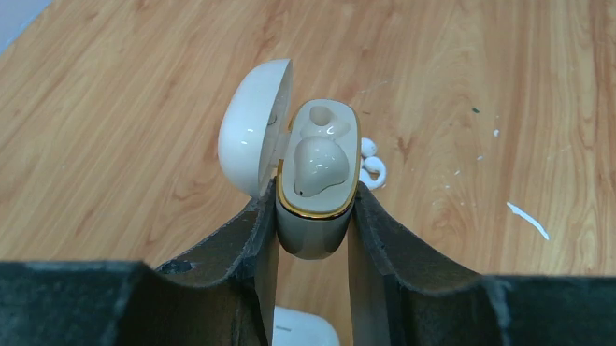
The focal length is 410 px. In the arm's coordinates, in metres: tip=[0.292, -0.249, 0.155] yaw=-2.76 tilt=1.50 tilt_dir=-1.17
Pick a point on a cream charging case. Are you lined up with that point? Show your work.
Cream charging case: pixel (308, 148)
Spot straight below the gripper: (316, 187)
Gap right in the picture ~ 0.007 m
Gap up in the picture ~ -0.012 m, after correcting for the viewing angle (in raw pixels, the point is above the landing spot)
Picture right, in the arm's axes = (cos(yaw), sin(yaw)) = (cos(-2.76), sin(-2.76)) = (-0.928, -0.372)
Picture up, in the arm's axes = (-sin(yaw), cos(yaw)) = (0.372, -0.928)
Move = gap right * picture right + gap up * picture up = 0.007 * (-0.928, -0.372) + (-0.012) * (0.372, -0.928) = (-0.011, 0.009) m
New position = tip + move = (0.292, -0.249) + (-0.011, 0.009) = (0.281, -0.240) m
Distance to move = sqrt((-0.011)**2 + 0.009**2) = 0.014 m
Lined up (within 0.02 m)? 0.014 < 0.02, so yes
